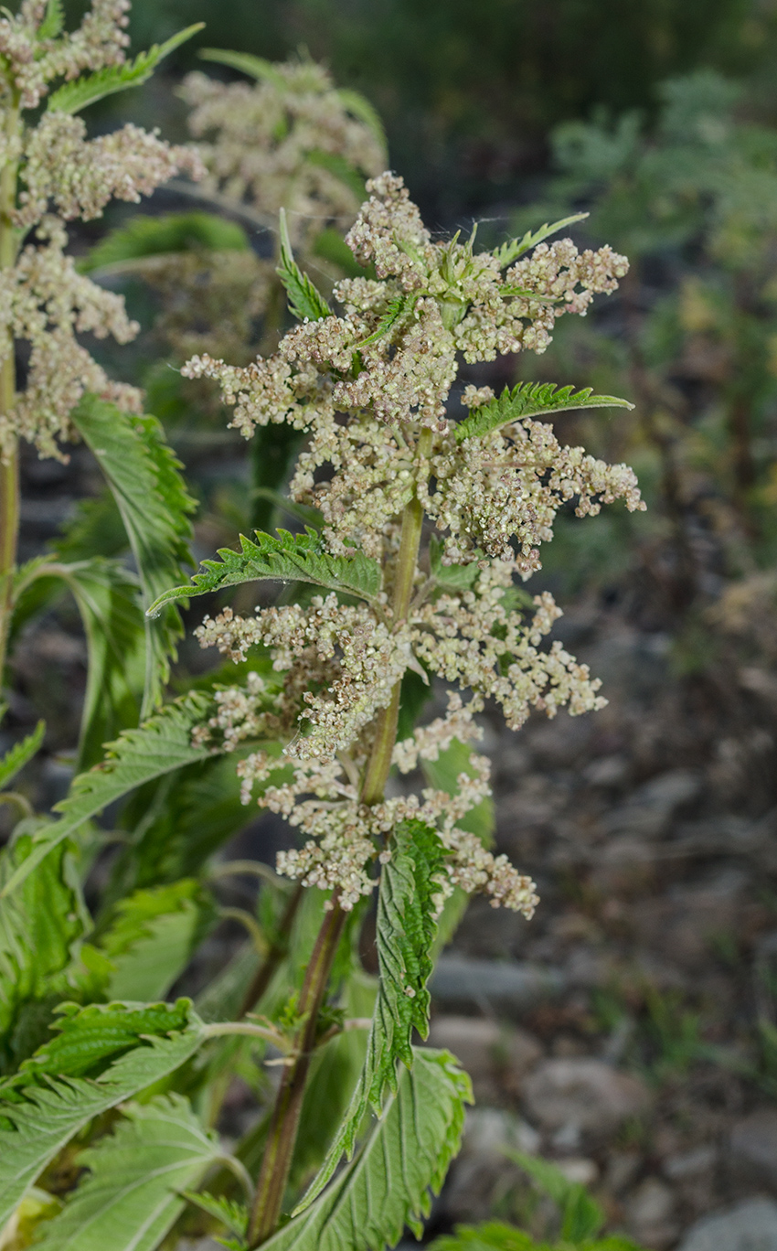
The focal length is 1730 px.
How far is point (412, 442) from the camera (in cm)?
34.2
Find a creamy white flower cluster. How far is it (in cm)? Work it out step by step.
Position in the image: (409, 324)
Edges: (226, 400), (608, 249)
Size in the image = √((608 − 226)² + (400 − 249)²) = 411 px
True size ≈ 7.8 cm
Distance from the camera = focal length × true size / size in the image = 1730 × 7.8 / 411 = 32.8 cm
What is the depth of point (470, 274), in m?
0.329
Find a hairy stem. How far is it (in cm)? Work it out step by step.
Position in the image: (329, 924)
Edges: (260, 1243), (430, 435)
Size in the image = √((430 − 260)² + (1243 − 435)²) = 826 px
True size ≈ 18.1 cm
Distance from the camera = focal length × true size / size in the image = 1730 × 18.1 / 826 = 37.9 cm
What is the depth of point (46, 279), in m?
0.402
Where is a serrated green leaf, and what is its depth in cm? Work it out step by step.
Position in the image: (396, 978)
Edges: (309, 1203), (426, 825)
Size in the image = √((426 − 309)² + (1203 − 825)²) = 396 px
True size ≈ 7.6 cm
Distance from the camera = focal length × true size / size in the image = 1730 × 7.6 / 396 = 33.2 cm
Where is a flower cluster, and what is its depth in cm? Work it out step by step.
Position in the image: (460, 574)
Edges: (369, 890), (399, 179)
Size in the image = √((399 − 369)² + (890 − 179)²) = 712 px
True size ≈ 13.8 cm
Distance from the camera = focal length × true size / size in the image = 1730 × 13.8 / 712 = 33.5 cm
